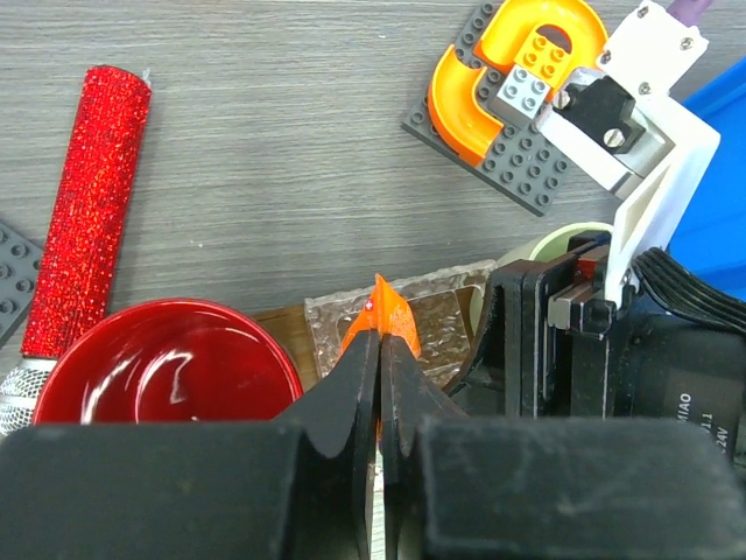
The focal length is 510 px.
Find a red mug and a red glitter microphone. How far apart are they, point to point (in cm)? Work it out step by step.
Red mug: at (177, 361), depth ≈ 29.2 cm
Red glitter microphone: at (112, 110), depth ≈ 31.1 cm
Gap across the image ≈ 16.0 cm
Depth gap = 31.1 - 29.2 = 1.9 cm
Straight-line distance = √(gap across the image² + depth gap²) = √(16.0² + 1.9²) = 16.1 cm
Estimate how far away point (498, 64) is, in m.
0.380
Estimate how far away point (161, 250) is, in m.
0.339
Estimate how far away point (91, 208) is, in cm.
30.1
